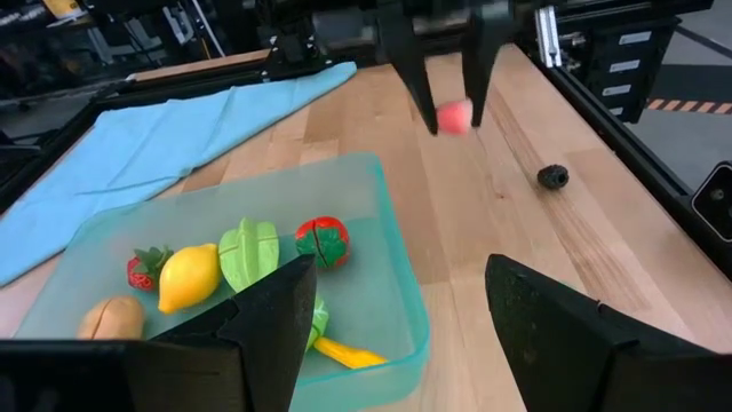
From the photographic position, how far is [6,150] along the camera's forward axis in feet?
1.694

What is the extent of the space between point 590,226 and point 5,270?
560mm

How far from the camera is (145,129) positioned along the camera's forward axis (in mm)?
559

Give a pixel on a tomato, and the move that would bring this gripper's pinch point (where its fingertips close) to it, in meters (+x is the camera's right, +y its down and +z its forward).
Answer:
(323, 243), offset (-0.046, 0.006, 0.178)

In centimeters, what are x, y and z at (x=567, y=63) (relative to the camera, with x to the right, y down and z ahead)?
(33.2, -24.5, 61.5)

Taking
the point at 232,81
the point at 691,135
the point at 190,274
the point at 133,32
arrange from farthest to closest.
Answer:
the point at 133,32 → the point at 691,135 → the point at 232,81 → the point at 190,274

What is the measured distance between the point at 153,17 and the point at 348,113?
6.836ft

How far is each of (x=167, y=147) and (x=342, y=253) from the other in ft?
1.170

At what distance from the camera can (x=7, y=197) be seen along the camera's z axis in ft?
1.556

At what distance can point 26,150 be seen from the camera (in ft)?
1.702

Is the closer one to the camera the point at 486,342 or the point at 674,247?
the point at 486,342

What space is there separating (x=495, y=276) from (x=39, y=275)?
454mm

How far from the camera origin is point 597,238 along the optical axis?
0.292 metres

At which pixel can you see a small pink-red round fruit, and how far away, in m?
(454, 116), 0.284 m

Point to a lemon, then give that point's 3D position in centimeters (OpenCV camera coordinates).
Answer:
(189, 275), at (-14.0, 5.0, 28.7)

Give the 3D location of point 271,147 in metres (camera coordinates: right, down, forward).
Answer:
(-0.125, -0.081, 0.474)

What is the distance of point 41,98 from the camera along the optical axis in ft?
10.637

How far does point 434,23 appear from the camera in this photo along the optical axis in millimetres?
267

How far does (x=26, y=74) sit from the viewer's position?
123.51 inches

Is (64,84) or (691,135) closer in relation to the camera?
(691,135)
